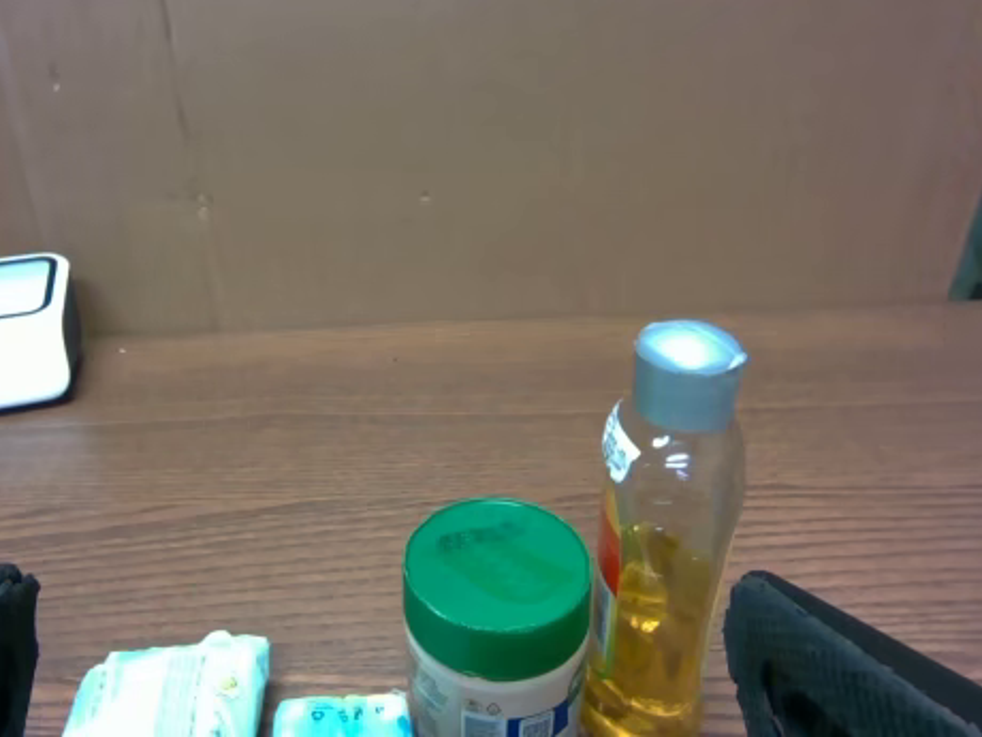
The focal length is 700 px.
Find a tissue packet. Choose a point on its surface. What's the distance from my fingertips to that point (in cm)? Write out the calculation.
Where the fingertips would meet: pixel (393, 603), depth ~ 9.5 cm
Tissue packet: pixel (180, 691), depth ~ 25.8 cm
Forward = object depth - fingertip depth = 25.8 - 9.5 = 16.3 cm
Right of the fingertips ~ -8.0 cm
Down from the fingertips ~ 9.3 cm
Total distance = sqrt(forward**2 + right**2 + down**2) = sqrt(16.3**2 + (-8.0)**2 + 9.3**2) = 20.4 cm
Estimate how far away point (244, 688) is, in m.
0.261
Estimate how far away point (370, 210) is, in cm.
59.3
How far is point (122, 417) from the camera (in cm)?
51.0
